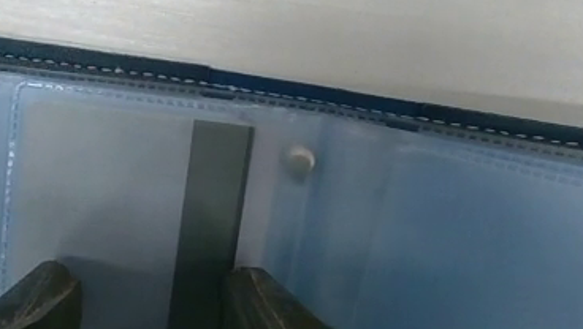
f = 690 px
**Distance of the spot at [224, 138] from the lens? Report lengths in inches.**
5.7 inches.

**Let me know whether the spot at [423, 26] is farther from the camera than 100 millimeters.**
Yes.

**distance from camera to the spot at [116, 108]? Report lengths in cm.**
Maybe 14.2 centimeters.

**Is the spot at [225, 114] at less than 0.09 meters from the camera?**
No.

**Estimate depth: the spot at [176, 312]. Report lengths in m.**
It's 0.152 meters away.

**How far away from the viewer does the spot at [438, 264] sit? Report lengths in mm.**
Depth: 152 millimeters.

